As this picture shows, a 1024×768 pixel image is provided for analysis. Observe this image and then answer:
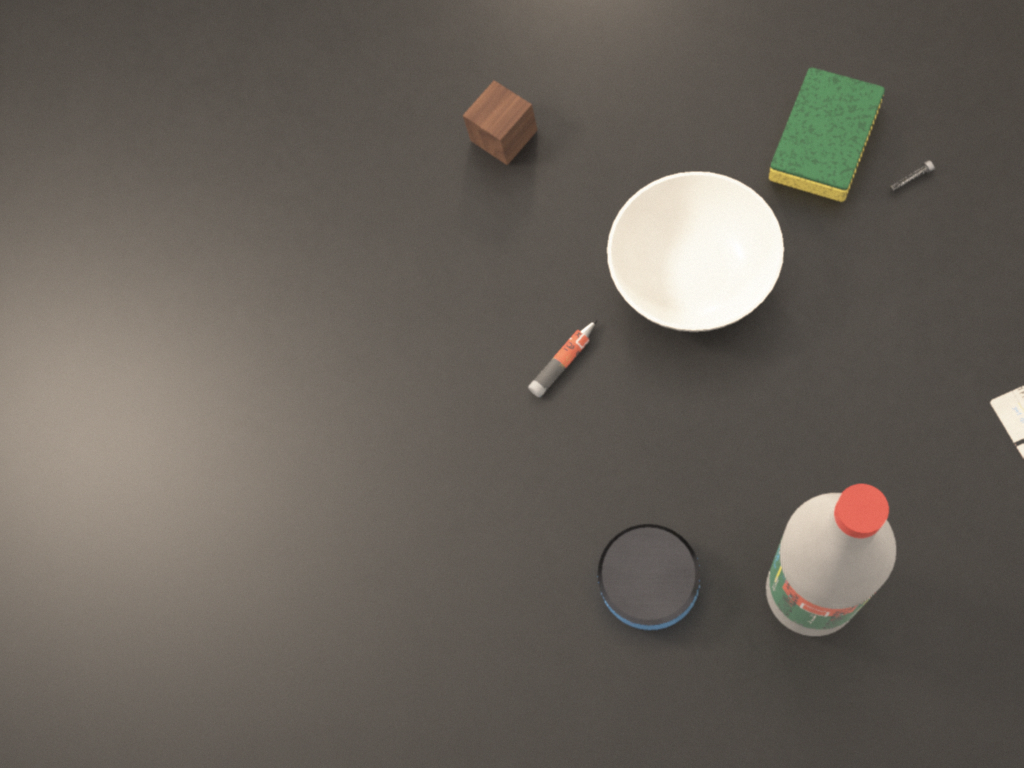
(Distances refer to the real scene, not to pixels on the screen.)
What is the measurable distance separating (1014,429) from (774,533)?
8.83 inches

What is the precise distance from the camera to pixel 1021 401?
1030 millimetres

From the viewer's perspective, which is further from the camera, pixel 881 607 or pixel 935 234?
pixel 935 234

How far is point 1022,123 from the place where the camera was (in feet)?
3.662

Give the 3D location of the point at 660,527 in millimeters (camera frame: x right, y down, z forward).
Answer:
(125, 121, 1004)

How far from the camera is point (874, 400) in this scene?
41.29 inches

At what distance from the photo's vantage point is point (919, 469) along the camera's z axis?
102.4 centimetres

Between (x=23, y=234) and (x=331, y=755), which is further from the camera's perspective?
(x=23, y=234)

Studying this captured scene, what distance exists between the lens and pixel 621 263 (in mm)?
1091

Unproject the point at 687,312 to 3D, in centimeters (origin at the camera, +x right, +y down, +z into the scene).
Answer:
(16.1, -6.5, 109.3)

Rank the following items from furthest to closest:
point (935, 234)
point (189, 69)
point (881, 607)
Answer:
1. point (189, 69)
2. point (935, 234)
3. point (881, 607)

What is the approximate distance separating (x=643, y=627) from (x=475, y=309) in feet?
1.105

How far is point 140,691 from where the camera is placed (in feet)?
3.450

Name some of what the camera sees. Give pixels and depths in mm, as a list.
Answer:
- bottle [831, 560]: 787 mm
- can [649, 576]: 990 mm

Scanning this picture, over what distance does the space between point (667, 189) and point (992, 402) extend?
0.342 m

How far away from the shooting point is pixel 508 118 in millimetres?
1137

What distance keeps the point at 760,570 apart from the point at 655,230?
328mm

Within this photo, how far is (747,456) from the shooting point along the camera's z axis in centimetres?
104.8
